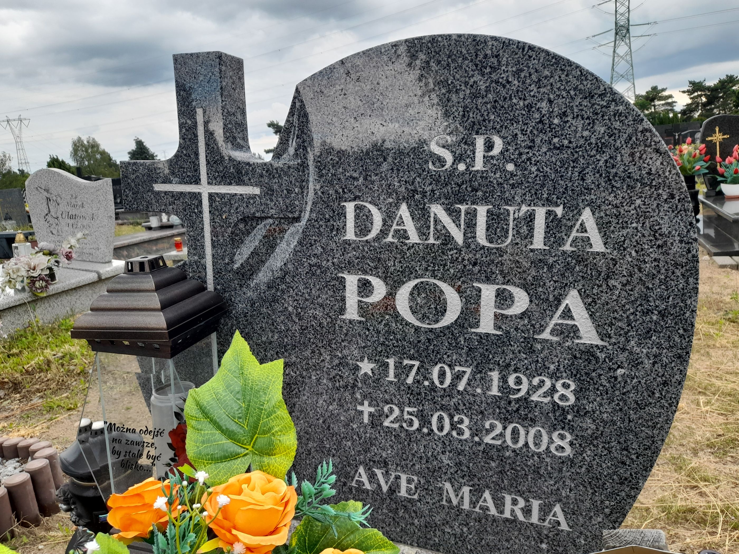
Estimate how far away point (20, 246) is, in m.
3.693
